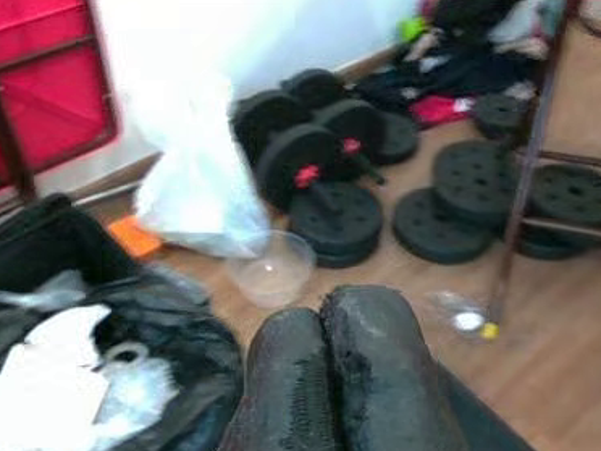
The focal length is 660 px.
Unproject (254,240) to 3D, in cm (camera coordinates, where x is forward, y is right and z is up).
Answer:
(124.2, -8.6, -2.8)

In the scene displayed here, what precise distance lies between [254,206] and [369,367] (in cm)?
116.2

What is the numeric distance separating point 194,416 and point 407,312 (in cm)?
76.3

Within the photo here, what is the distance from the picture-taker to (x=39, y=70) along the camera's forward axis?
109.0 cm

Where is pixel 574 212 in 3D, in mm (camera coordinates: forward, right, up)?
(1215, 505, 24)

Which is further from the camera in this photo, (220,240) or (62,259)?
(220,240)

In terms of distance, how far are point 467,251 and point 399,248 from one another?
0.425ft

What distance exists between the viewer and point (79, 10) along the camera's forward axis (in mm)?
1083

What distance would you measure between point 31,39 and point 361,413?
112.6 cm

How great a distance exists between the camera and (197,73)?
1.392 meters

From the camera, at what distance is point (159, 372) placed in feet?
2.830

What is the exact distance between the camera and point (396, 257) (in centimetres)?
127.1

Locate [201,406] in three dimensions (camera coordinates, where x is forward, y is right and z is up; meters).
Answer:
(0.816, -0.123, -0.225)

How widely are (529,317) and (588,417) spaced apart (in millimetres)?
199

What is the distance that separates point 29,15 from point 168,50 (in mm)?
326

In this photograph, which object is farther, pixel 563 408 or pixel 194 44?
pixel 194 44

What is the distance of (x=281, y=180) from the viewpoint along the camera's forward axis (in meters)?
1.287

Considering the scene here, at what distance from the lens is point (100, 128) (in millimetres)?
1227

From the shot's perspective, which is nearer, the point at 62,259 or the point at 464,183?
the point at 62,259

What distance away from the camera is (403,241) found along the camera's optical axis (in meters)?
1.277

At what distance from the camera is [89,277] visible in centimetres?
99.0
